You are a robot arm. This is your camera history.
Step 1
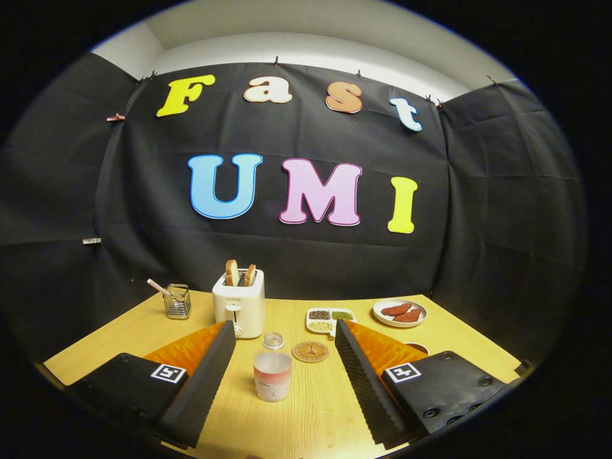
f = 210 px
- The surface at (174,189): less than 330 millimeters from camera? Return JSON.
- {"value": false}
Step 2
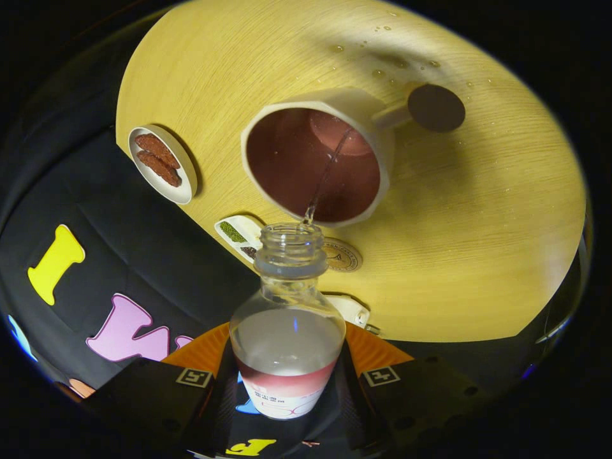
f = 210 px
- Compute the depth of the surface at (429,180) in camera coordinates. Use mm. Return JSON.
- {"value_mm": 173}
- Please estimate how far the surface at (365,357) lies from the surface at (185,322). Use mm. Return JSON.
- {"value_mm": 626}
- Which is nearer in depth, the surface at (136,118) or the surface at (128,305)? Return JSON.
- {"value": "surface at (136,118)"}
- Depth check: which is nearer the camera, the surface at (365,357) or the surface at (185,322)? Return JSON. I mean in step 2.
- {"value": "surface at (365,357)"}
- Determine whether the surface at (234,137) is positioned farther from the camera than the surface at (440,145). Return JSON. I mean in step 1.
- {"value": false}
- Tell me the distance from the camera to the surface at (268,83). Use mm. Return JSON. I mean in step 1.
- {"value_mm": 795}
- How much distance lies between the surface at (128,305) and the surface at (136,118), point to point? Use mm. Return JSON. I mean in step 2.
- {"value_mm": 570}
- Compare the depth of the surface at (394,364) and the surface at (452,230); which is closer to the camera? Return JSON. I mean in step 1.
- {"value": "surface at (394,364)"}
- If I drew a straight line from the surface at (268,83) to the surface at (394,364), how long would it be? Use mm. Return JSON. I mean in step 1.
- {"value_mm": 1199}
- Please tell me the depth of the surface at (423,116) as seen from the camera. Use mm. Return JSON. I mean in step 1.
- {"value_mm": 981}
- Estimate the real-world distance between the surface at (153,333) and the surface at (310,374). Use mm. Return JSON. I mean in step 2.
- {"value_mm": 637}
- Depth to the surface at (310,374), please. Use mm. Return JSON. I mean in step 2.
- {"value_mm": 73}
